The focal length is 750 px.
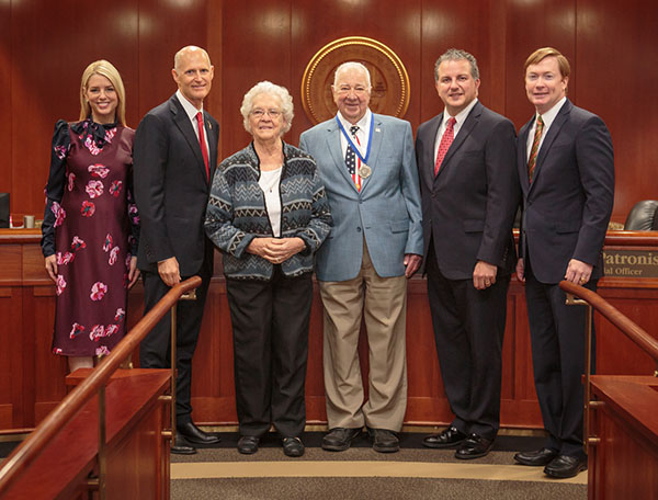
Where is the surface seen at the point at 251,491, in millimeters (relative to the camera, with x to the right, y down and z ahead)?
(-306, 956, 2982)

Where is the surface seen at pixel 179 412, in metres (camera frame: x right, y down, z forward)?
(-0.70, 0.76, 3.54)

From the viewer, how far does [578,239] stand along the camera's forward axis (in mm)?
3062

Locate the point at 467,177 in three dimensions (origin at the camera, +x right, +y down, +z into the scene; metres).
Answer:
(0.62, -0.32, 3.35)

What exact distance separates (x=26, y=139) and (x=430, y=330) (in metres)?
4.98

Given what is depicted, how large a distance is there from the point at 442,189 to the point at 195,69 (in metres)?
1.24

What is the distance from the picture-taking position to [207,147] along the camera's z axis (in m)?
3.50

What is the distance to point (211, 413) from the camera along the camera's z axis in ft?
12.5

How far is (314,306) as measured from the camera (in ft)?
12.4

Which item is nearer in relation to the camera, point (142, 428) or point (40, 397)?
point (142, 428)

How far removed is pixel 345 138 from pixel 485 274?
2.92 ft

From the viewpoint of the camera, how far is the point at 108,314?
11.3ft

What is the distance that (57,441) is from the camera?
1.93 m

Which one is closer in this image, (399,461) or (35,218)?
(399,461)

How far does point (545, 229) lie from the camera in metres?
3.14

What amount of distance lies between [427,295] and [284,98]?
122 centimetres

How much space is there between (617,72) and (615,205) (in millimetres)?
1258

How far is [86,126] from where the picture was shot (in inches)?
134

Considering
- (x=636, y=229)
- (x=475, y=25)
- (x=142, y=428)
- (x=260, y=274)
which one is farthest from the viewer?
(x=475, y=25)

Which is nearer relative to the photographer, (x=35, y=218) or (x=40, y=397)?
(x=40, y=397)

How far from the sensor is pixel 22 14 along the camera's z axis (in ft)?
23.3

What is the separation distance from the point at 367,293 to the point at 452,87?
1010 mm

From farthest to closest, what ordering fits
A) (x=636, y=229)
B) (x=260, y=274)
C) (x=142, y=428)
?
(x=636, y=229), (x=260, y=274), (x=142, y=428)
